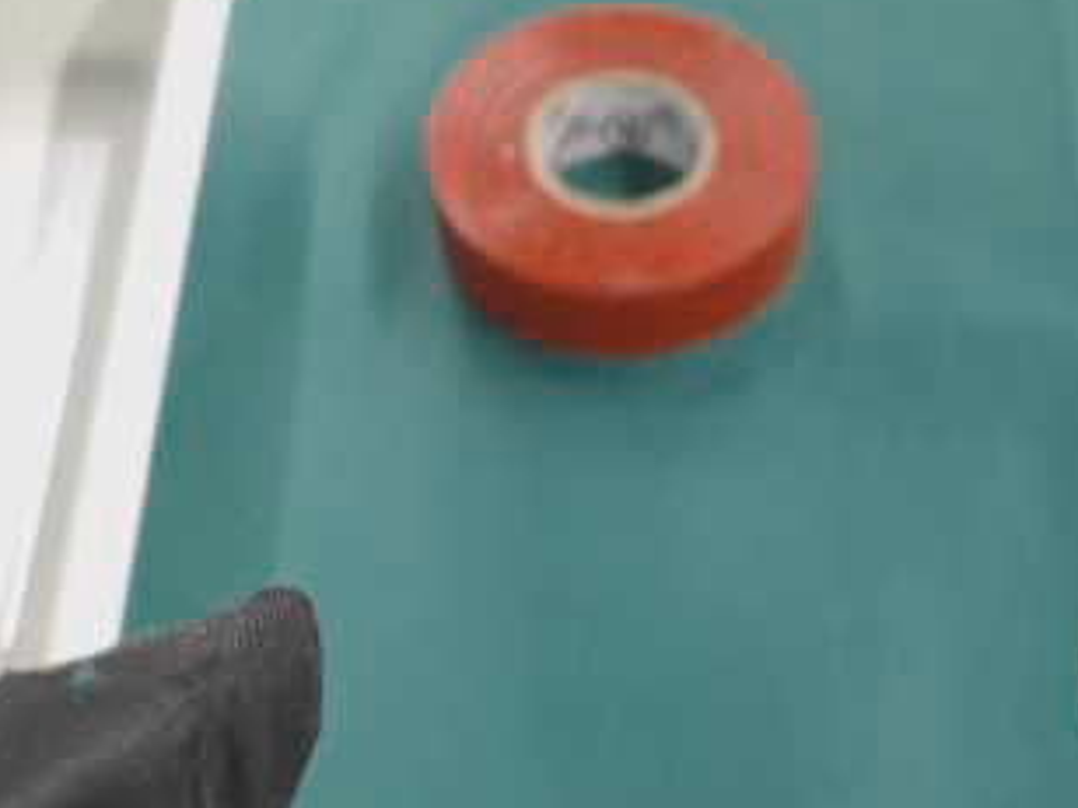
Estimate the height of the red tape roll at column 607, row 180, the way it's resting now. about 0.019m
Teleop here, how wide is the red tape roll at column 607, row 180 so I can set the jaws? about 0.070m
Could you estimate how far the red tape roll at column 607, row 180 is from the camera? about 0.436m
